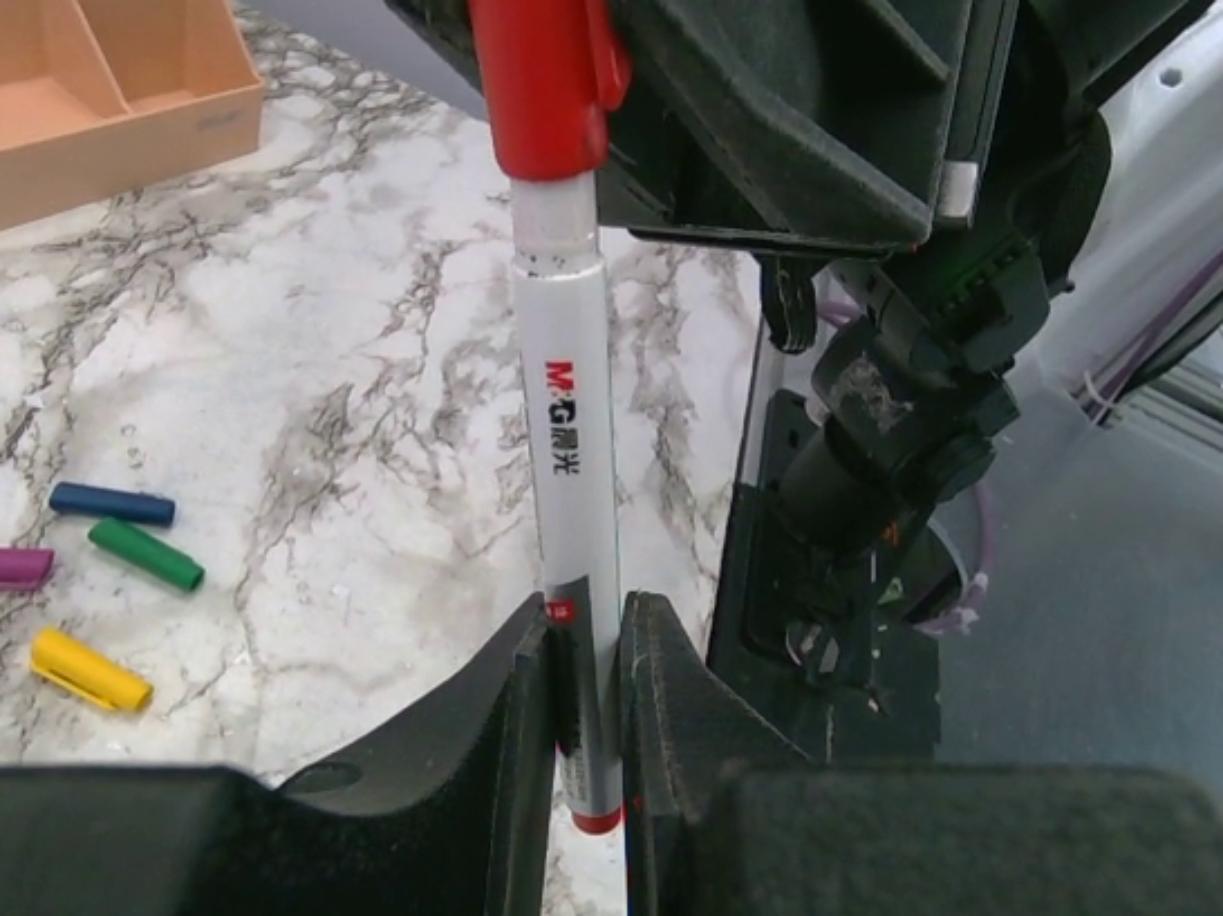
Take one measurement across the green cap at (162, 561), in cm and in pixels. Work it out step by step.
Real size ≈ 4.4 cm
Edge pixels: (95, 525), (200, 581)
Size in the image = √((200 - 95)² + (581 - 525)²) = 119 px
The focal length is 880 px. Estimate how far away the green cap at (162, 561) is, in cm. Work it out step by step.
Distance = focal length · real size / size in the image = 880 · 4.4 / 119 = 32.5 cm
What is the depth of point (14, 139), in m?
0.41
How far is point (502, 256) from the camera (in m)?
0.54
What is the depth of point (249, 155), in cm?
50.6
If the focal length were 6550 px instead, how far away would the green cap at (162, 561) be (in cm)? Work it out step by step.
Distance = focal length · real size / size in the image = 6550 · 4.4 / 119 = 242.2 cm
